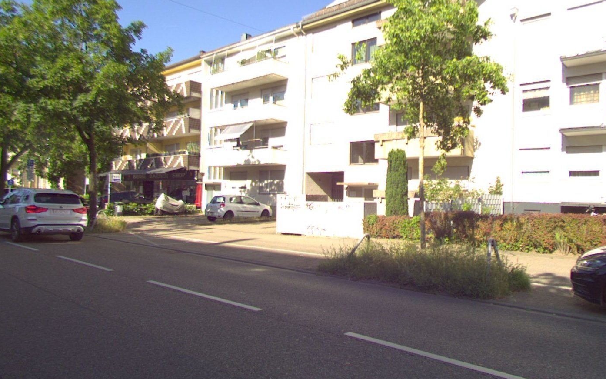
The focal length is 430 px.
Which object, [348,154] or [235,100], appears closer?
[348,154]

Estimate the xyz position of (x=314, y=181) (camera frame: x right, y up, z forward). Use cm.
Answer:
(77, 49, 2722)

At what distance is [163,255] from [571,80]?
1640cm

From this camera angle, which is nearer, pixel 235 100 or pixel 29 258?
pixel 29 258

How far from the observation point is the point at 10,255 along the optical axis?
11.5 metres

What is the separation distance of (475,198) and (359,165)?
9620mm

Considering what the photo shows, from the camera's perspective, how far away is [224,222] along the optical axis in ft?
77.4

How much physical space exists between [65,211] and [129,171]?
88.6 feet

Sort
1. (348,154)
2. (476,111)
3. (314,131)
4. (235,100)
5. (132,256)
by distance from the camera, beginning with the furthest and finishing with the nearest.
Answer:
1. (235,100)
2. (314,131)
3. (348,154)
4. (132,256)
5. (476,111)

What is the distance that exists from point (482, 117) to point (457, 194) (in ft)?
21.9

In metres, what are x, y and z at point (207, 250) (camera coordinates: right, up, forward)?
(-2.84, -1.79, 13.39)

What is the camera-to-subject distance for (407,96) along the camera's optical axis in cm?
782

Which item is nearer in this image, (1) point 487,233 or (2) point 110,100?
(1) point 487,233

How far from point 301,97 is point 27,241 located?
674 inches

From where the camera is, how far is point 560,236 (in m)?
10.2

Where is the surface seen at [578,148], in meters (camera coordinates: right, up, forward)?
(10.93, 1.57, 16.35)

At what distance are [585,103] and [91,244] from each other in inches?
749

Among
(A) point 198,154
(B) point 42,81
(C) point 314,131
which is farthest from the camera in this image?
(A) point 198,154

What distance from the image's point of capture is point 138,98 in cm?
2134

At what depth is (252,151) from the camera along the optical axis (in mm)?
27969

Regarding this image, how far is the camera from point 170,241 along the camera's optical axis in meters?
15.9

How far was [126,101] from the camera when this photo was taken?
19.3m

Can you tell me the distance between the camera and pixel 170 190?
44532 mm
